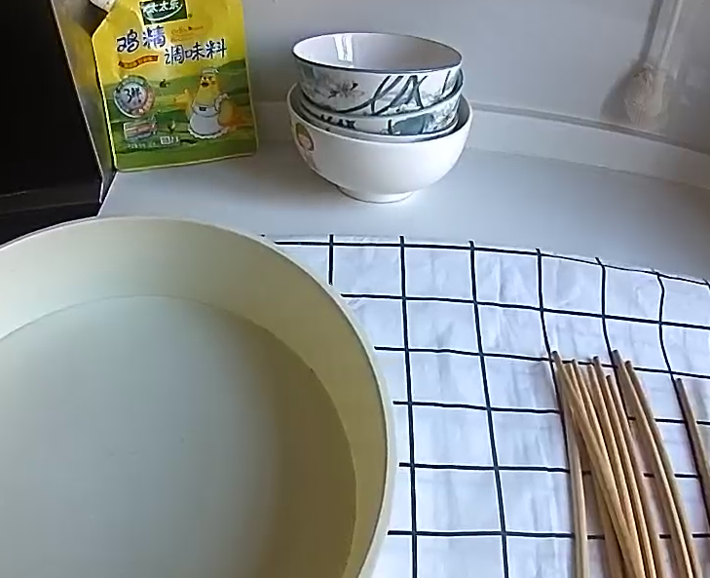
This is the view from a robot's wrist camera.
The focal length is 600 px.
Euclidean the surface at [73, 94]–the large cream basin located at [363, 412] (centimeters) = 33.3
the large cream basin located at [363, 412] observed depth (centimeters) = 26.8
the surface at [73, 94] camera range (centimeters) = 40.8
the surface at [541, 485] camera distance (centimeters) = 30.3
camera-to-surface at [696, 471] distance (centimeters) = 31.8
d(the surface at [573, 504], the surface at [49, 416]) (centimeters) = 29.2
